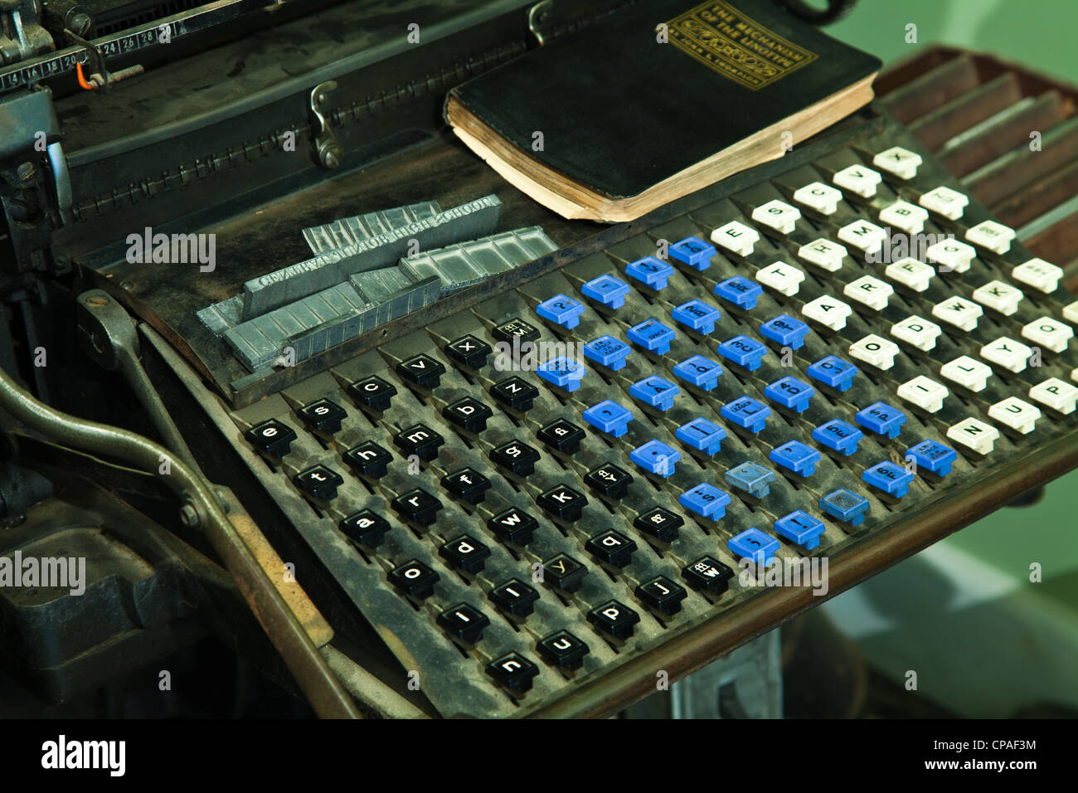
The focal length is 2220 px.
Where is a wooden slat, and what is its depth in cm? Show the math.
Position in the image: (1001, 133)
Edges: (944, 164), (1059, 101)
Size in the image = sqrt((1059 - 944)^2 + (164 - 101)^2) = 131 px
Actual size ≈ 10.3 cm
Distance from the camera = focal length * actual size / size in the image = 2220 * 10.3 / 131 = 174.5 cm
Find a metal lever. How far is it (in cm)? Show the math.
Position in the image: (323, 128)
Edges: (319, 83), (330, 169)
Size in the image = sqrt((330 - 319)^2 + (169 - 83)^2) = 87 px
Actual size ≈ 5.8 cm
Distance from the camera = focal length * actual size / size in the image = 2220 * 5.8 / 87 = 148.0 cm
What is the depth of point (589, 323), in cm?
141.1
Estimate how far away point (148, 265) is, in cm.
140.3
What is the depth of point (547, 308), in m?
1.405
